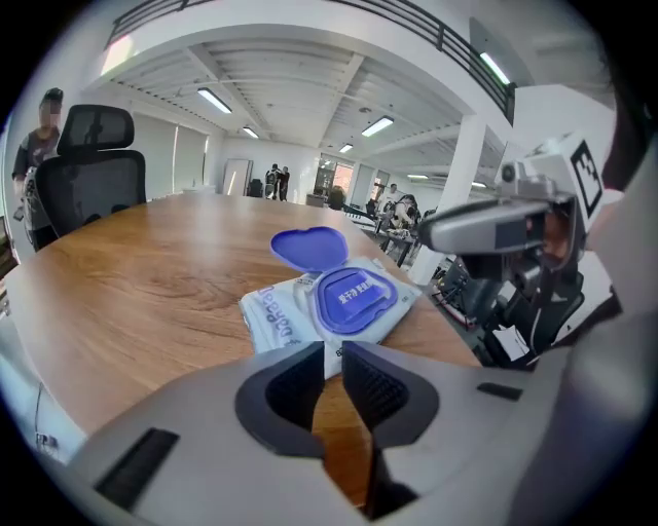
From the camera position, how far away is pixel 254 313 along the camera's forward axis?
0.137 m

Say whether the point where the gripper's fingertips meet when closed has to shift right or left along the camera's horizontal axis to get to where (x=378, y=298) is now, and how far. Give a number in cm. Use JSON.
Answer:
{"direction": "right", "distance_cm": 4.6}

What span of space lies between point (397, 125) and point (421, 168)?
1.953m

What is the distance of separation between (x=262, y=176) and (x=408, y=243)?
5025mm

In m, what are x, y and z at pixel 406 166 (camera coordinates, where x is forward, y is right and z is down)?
(4.146, 2.401, -3.067)

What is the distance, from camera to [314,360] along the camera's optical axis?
0.090 m

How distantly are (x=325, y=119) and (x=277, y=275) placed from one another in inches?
160.45

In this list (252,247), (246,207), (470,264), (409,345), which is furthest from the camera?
(246,207)

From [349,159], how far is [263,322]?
5.494 metres

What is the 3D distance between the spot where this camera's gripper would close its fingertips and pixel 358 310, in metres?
0.042

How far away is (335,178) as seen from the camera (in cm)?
465.9

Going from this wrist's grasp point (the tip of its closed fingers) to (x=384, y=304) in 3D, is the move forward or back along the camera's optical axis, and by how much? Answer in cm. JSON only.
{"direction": "forward", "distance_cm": 5.4}

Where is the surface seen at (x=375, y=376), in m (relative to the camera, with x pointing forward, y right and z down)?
(0.067, 0.023, 0.058)

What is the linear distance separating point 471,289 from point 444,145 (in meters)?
3.093

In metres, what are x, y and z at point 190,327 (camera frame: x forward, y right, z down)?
(0.111, -0.132, 0.060)

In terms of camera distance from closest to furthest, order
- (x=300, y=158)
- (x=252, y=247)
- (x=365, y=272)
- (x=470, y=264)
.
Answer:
(x=470, y=264) < (x=365, y=272) < (x=252, y=247) < (x=300, y=158)

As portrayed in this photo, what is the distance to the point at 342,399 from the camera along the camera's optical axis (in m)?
0.096

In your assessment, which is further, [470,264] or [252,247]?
[252,247]

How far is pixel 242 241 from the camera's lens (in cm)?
28.5

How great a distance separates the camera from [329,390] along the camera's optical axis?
100 millimetres

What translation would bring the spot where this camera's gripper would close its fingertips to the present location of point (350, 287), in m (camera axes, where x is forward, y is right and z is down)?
(0.060, 0.014, -0.027)

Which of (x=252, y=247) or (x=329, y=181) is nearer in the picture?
(x=252, y=247)

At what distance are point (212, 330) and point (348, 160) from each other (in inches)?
217.09

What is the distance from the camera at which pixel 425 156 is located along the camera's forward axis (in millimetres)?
3321

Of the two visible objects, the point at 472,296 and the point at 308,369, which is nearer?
the point at 308,369

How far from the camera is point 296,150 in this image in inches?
166.72

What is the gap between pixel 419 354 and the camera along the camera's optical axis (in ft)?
0.466
